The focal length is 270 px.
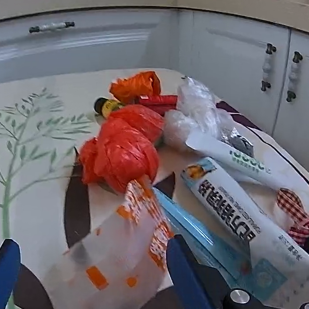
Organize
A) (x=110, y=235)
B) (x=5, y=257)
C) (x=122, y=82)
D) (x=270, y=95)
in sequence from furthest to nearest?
(x=270, y=95) → (x=122, y=82) → (x=110, y=235) → (x=5, y=257)

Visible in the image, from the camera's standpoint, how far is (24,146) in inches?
9.52

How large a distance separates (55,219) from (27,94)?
0.277 meters

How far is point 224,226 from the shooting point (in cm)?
15.7

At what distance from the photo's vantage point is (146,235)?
0.119 m

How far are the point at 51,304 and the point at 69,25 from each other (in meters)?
0.668

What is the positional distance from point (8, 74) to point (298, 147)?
747mm

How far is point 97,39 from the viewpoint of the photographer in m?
0.705

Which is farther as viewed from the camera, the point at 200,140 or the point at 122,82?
the point at 122,82

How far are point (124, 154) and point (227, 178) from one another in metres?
0.070

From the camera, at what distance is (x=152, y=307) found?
0.120 metres

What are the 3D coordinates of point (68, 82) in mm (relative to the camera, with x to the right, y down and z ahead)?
(-138, -122, 424)

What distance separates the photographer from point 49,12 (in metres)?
0.589

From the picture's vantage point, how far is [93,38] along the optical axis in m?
0.698

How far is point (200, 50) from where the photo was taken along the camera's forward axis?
79.6 cm

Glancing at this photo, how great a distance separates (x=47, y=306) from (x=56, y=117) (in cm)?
23.3

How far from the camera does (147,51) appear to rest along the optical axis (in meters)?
0.814

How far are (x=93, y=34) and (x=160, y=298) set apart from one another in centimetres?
71.7

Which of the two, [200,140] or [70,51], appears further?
[70,51]

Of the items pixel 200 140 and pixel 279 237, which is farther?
pixel 200 140

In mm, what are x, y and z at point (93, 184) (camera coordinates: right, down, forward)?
(-45, 23, 200)

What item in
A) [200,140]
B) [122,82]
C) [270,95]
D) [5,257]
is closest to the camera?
[5,257]

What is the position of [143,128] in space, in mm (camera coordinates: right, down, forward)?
(-8, -19, 204)
